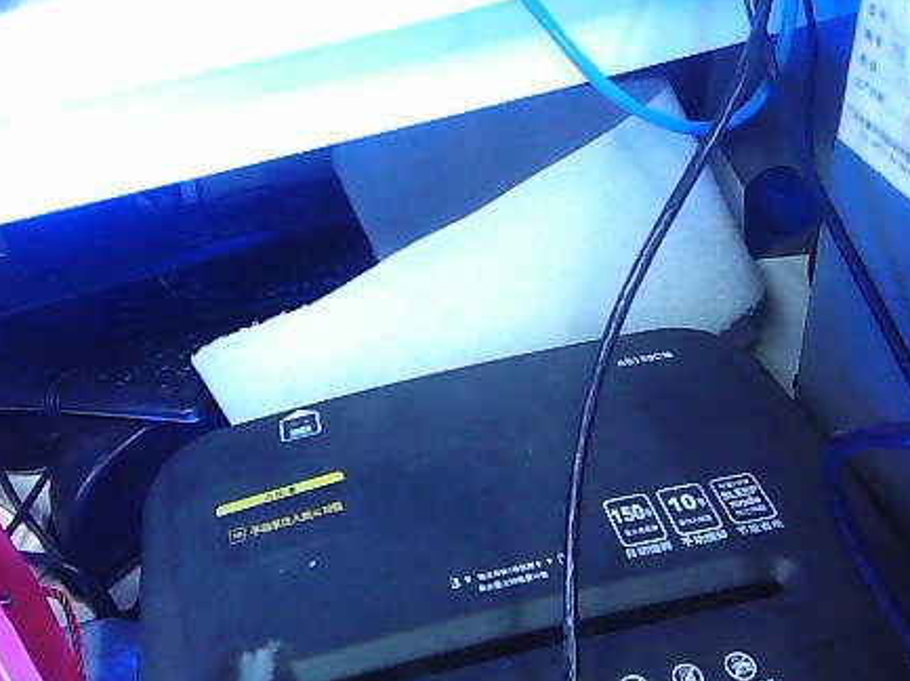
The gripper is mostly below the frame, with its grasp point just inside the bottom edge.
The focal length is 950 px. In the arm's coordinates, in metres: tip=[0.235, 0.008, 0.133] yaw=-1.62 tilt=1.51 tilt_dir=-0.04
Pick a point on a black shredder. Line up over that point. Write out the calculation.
Black shredder: at (499, 576)
Spot straight below the gripper: below the picture
Gap right in the picture ~ 0.024 m
Gap up in the picture ~ 0.217 m
Picture right, in the arm's axes = (cos(yaw), sin(yaw)) = (cos(-1.62), sin(-1.62)) = (-0.049, -0.999)
Picture up, in the arm's axes = (-sin(yaw), cos(yaw)) = (0.999, -0.049)
Move = gap right * picture right + gap up * picture up = 0.024 * (-0.049, -0.999) + 0.217 * (0.999, -0.049) = (0.216, -0.035) m
Target = tip + move = (0.235, 0.008) + (0.216, -0.035) = (0.451, -0.027) m
Distance to move = sqrt(0.216**2 + (-0.035)**2) = 0.219 m
Lined up already (within 0.02 m)? 0.219 >= 0.02, so no
